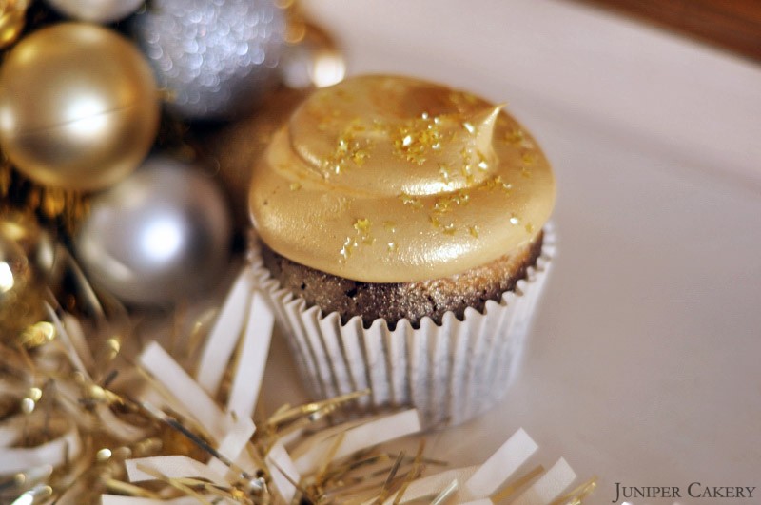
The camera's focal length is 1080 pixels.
Relative to the cupcake at pixel 403,243, point 14,414 is further back by 40 mm.
The real-world distance between the white paper cupcake liner at pixel 408,351 and the gold frosting swirl at pixel 399,182 is approximately 40 mm.
The depth gap between the gold frosting swirl at pixel 399,182 and the farther point 556,126 is 106 mm.
The depth of the white paper cupcake liner is 248 mm.
Point 17,61 is at a depth of 254 mm.
